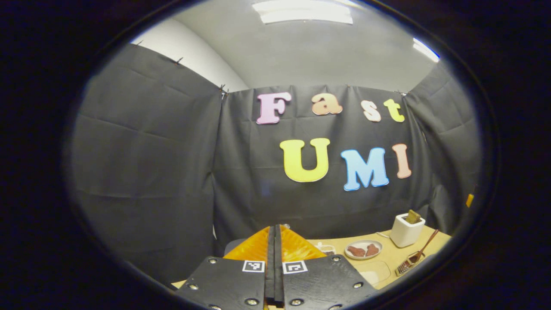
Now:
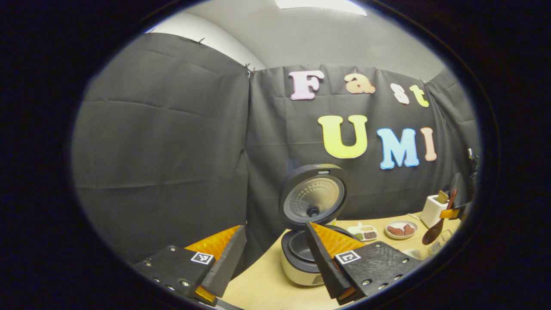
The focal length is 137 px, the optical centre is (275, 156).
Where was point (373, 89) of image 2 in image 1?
[339, 109]
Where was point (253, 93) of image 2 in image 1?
[223, 116]
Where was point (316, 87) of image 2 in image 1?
[281, 110]
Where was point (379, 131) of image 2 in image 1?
[343, 153]
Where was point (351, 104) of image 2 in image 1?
[315, 126]
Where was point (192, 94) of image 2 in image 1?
[165, 118]
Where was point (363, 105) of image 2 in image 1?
[328, 127]
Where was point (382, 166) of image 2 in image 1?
[346, 188]
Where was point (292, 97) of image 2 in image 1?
[257, 121]
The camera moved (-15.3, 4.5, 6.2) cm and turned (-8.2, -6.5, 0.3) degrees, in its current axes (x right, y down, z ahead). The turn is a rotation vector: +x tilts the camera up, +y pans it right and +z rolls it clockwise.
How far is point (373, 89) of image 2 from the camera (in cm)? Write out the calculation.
In image 1: (339, 109)
Lens distortion: too large to triangulate
Estimated depth ≈ 78.7 cm
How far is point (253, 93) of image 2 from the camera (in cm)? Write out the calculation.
In image 1: (223, 116)
Lens distortion: too large to triangulate
Estimated depth ≈ 108.9 cm
